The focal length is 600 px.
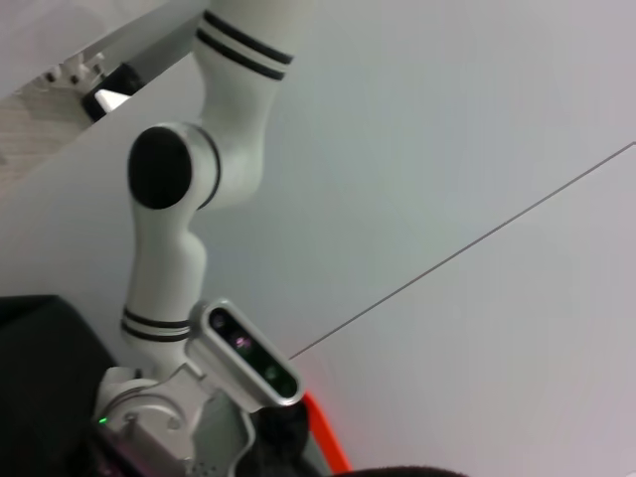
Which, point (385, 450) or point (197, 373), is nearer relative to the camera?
point (197, 373)

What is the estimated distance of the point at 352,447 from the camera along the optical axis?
839 millimetres

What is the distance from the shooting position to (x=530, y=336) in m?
0.808

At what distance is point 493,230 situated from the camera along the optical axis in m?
0.789

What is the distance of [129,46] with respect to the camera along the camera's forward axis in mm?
4572

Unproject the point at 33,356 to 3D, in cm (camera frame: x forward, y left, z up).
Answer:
(68.0, 32.6, -12.9)

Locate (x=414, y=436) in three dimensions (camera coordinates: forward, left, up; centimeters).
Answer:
(83.3, -12.4, -26.9)

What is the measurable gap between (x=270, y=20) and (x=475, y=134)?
428mm

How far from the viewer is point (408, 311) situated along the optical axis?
0.809 meters

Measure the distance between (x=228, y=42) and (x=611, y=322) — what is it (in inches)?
25.06

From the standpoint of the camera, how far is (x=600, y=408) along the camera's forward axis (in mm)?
820

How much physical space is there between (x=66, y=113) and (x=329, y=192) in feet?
11.090

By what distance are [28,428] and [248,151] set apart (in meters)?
0.379

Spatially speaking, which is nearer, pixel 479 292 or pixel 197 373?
pixel 197 373

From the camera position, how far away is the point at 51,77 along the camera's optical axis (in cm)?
385.2

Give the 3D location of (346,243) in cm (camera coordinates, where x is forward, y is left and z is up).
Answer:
(79.9, -2.9, -0.4)

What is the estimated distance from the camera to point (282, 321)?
81.9 centimetres

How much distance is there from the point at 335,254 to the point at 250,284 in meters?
0.122

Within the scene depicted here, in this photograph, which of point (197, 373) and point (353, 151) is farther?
point (353, 151)

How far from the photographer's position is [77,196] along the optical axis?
31.58 inches

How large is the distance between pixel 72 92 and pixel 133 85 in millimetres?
449
